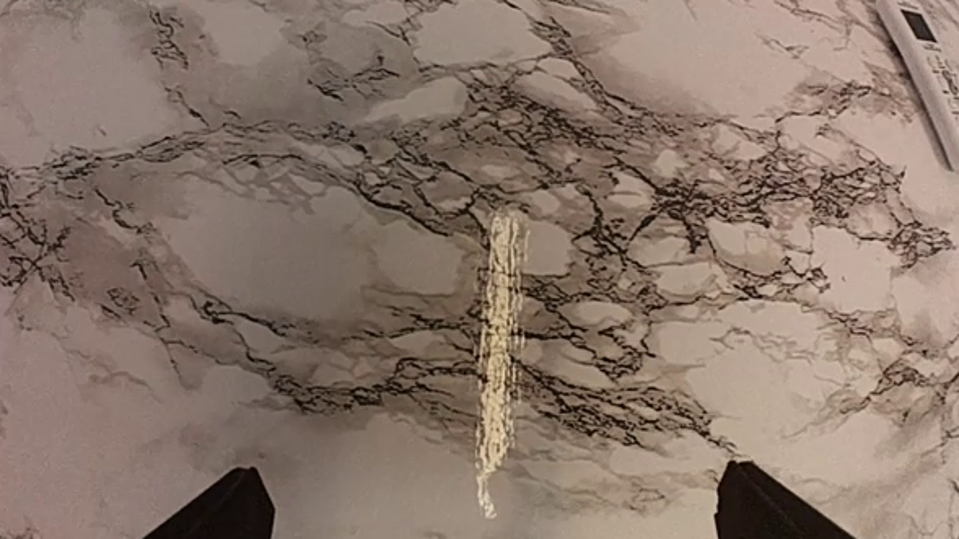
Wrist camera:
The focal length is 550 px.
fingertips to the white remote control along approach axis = 197 mm.
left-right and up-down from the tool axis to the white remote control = Right by 284 mm, then up by 50 mm.
